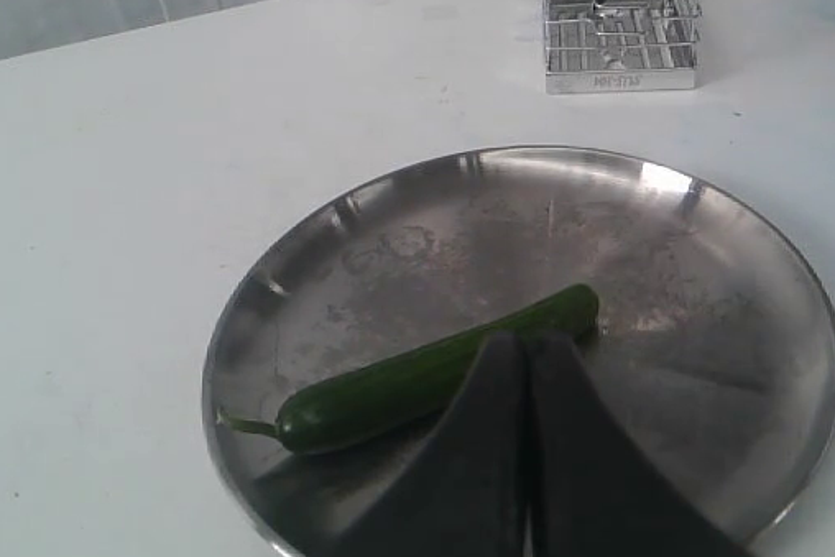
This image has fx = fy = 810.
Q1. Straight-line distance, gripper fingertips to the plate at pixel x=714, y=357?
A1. approximately 0.224 metres

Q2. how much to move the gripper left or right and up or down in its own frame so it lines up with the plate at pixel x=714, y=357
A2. 0.078 metres to the right, 0.110 metres down

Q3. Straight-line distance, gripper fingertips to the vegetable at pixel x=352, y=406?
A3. approximately 0.195 metres

